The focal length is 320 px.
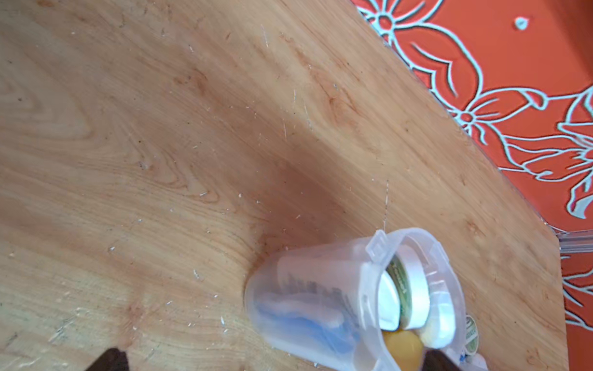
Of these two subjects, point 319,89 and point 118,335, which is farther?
point 319,89

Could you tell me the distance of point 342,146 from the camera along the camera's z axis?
0.372 m

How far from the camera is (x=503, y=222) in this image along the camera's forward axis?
593 mm

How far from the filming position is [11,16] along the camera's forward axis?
199 mm

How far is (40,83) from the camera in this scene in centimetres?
20.2

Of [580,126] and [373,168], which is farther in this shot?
[580,126]

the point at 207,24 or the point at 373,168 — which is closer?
the point at 207,24

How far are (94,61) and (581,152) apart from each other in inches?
29.02

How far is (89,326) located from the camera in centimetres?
19.3

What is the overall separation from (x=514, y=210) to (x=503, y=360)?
0.265 metres

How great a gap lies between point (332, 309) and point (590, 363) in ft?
2.626

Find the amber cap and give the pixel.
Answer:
[404,351]

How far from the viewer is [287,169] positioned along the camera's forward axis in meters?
0.316

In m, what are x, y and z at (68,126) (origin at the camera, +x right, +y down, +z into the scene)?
(-0.151, -0.037, 0.207)

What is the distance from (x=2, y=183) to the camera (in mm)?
180

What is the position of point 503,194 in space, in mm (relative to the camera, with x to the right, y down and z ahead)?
(376, 16, 616)

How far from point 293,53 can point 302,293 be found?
0.810 ft

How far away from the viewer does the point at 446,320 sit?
0.199 m
